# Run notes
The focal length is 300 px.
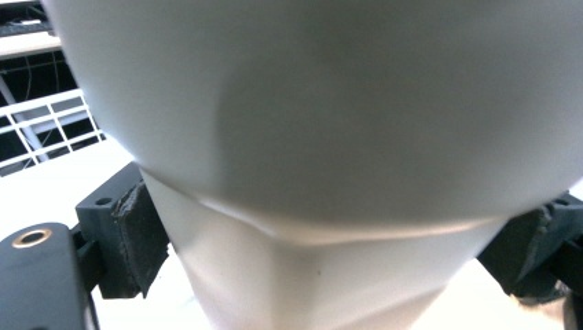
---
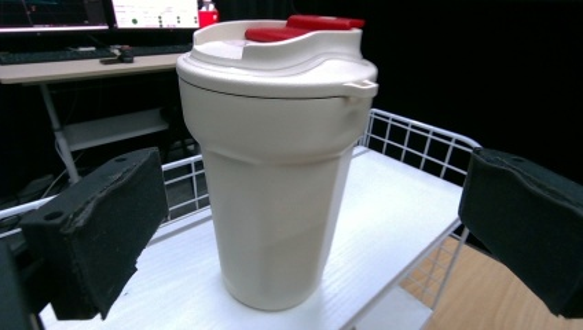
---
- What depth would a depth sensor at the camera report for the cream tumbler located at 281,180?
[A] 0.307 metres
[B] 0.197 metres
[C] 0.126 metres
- C
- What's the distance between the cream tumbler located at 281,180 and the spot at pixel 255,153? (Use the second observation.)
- 0.018 metres.
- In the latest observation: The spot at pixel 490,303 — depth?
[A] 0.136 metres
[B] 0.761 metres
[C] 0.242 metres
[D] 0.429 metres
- D
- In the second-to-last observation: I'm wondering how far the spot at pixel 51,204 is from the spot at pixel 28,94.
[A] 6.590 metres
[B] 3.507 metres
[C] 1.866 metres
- C
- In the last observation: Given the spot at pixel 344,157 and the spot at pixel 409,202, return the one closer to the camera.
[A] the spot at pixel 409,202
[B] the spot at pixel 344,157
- B
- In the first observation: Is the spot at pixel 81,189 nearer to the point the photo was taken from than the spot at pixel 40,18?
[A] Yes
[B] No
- A
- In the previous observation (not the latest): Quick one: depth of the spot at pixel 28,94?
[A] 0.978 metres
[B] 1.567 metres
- B
